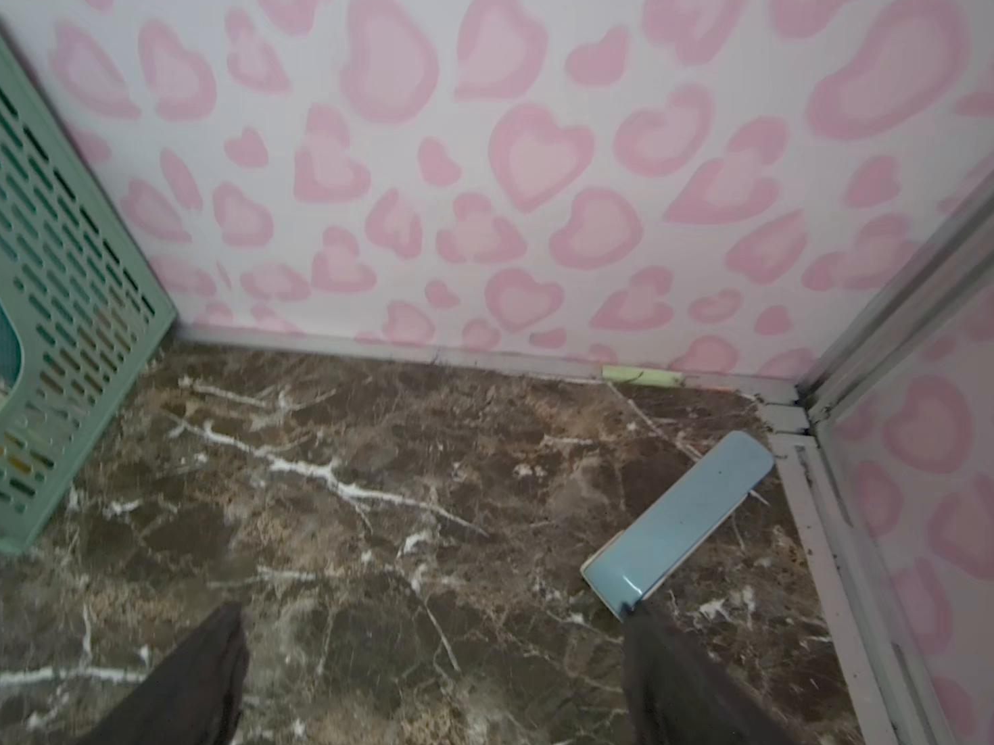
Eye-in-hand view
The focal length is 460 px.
The estimated depth of the green file organizer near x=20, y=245 from the camera is 35 centimeters.
In the pointing direction, the distance still to close between the jaws and the grey-blue oblong case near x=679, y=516 is 17 centimeters.
Judging by the wrist camera, the tool tip reaches alignment with the green file organizer by moving up.
Measured left/right from the fingertips, the green file organizer sits 32 centimeters left.
The lateral move that lines the hand up with the grey-blue oblong case is 16 centimeters right.
